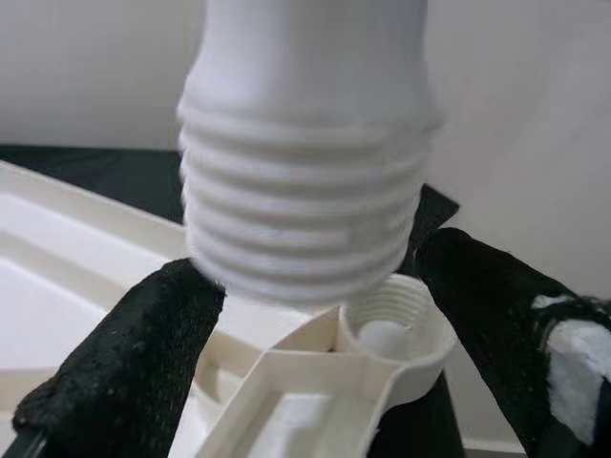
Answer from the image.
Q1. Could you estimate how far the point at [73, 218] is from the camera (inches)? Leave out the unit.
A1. 11.1

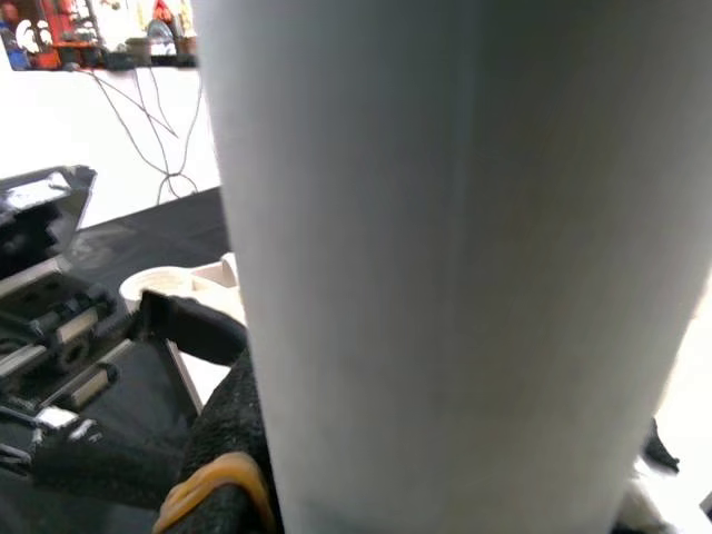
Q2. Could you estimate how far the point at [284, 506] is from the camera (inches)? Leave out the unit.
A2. 2.6

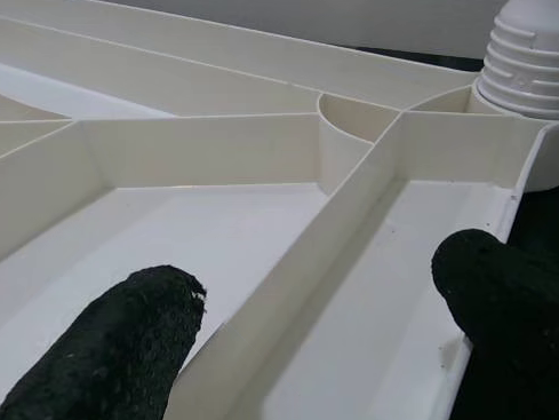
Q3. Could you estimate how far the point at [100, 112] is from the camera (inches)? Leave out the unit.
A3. 11.9

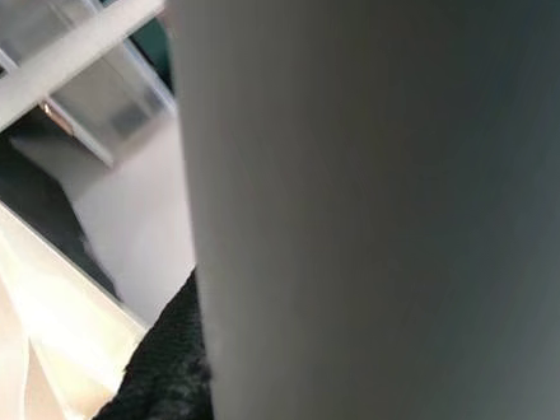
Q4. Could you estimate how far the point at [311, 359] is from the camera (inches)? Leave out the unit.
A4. 2.3

